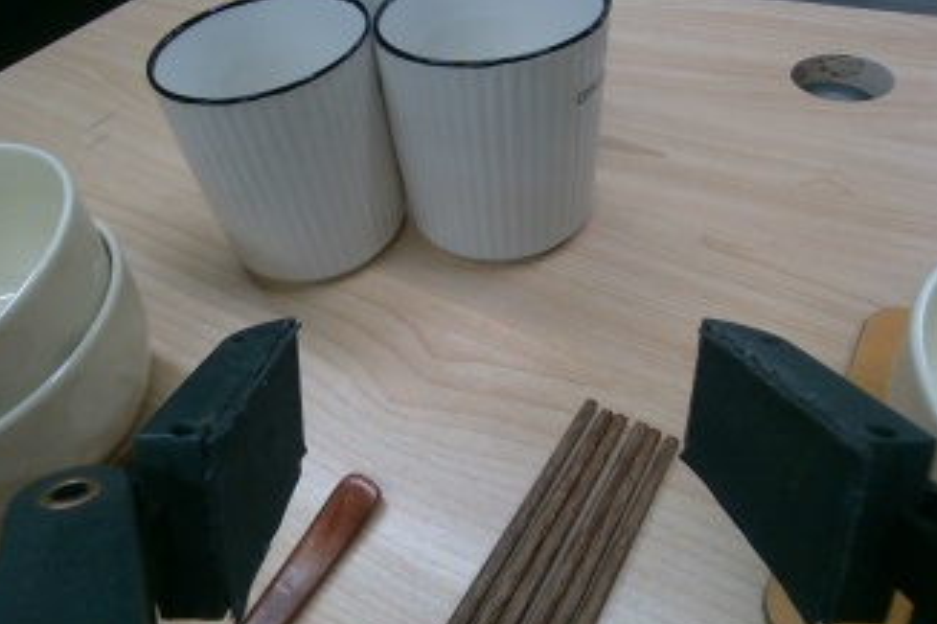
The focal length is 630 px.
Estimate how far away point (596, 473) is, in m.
0.20
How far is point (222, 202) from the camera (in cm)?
24.8
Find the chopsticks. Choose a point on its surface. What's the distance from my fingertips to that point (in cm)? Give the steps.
Where the fingertips would meet: pixel (489, 355), depth ~ 11.2 cm
Chopsticks: pixel (567, 550), depth ~ 18.8 cm
Forward = object depth - fingertip depth = 18.8 - 11.2 = 7.6 cm
Right of the fingertips ~ 3.0 cm
Down from the fingertips ~ 6.4 cm
Total distance = sqrt(forward**2 + right**2 + down**2) = sqrt(7.6**2 + 3.0**2 + 6.4**2) = 10.4 cm
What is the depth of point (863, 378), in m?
0.21
